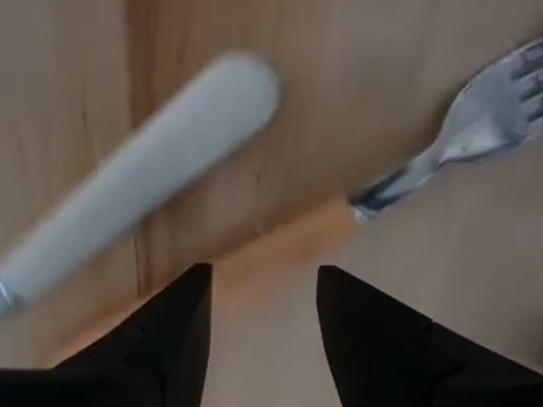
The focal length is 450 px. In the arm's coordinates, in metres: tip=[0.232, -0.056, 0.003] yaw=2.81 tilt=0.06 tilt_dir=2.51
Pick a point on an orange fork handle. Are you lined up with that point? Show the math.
Orange fork handle: pixel (270, 246)
Going straight down, the gripper lands at: (266, 264)
Gap right in the picture ≈ 0.000 m
Gap up in the picture ≈ 0.005 m
Picture right, in the arm's axes = (cos(yaw), sin(yaw)) = (cos(2.81), sin(2.81)) = (-0.946, 0.326)
Picture up, in the arm's axes = (-sin(yaw), cos(yaw)) = (-0.326, -0.946)
Move = gap right * picture right + gap up * picture up = 0.000 * (-0.946, 0.326) + 0.005 * (-0.326, -0.946) = (-0.002, -0.005) m
Target = tip + move = (0.232, -0.056) + (-0.002, -0.005) = (0.230, -0.061) m
Length of the move = sqrt((-0.002)^2 + (-0.005)^2) = 0.005 m
Lined up (within 0.02 m)? 0.005 < 0.02, so yes
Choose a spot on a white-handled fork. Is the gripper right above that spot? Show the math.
White-handled fork: pixel (134, 179)
Going straight down, the gripper lands at: (266, 264)
Gap right in the picture ≈ -0.033 m
Gap up in the picture ≈ 0.027 m
Picture right, in the arm's axes = (cos(yaw), sin(yaw)) = (cos(2.81), sin(2.81)) = (-0.946, 0.326)
Picture up, in the arm's axes = (-sin(yaw), cos(yaw)) = (-0.326, -0.946)
Move = gap right * picture right + gap up * picture up = -0.033 * (-0.946, 0.326) + 0.027 * (-0.326, -0.946) = (0.022, -0.036) m
Target = tip + move = (0.232, -0.056) + (0.022, -0.036) = (0.254, -0.092) m
Length of the move = sqrt(0.022^2 + (-0.036)^2) = 0.042 m
Lined up (within 0.02 m)? 0.042 >= 0.02, so no
